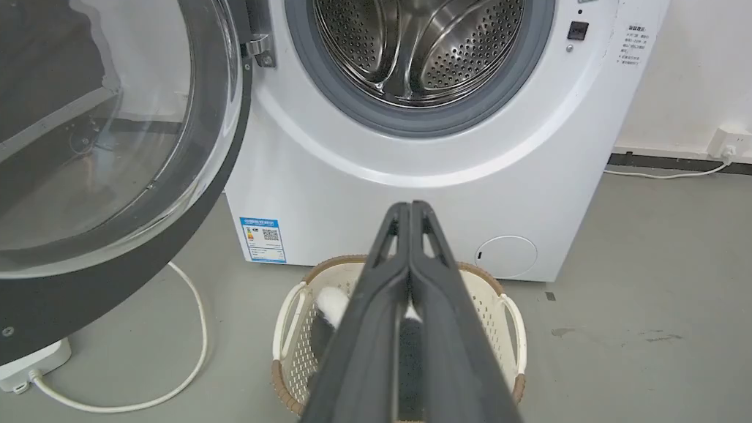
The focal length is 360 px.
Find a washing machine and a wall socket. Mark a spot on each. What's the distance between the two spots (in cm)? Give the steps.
Washing machine: pixel (379, 71), depth ≈ 85.0 cm
Wall socket: pixel (730, 135), depth ≈ 104.7 cm
Gap in the image plane ≈ 105.0 cm
Depth gap = 104.7 − 85.0 = 19.7 cm
Straight-line distance = √(gap in the image plane² + depth gap²) = √(105.0² + 19.7²) = 106.8 cm
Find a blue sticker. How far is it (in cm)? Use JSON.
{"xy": [262, 228], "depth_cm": 64.0}
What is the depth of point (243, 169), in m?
0.57
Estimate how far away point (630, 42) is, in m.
0.44
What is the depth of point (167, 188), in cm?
33.6
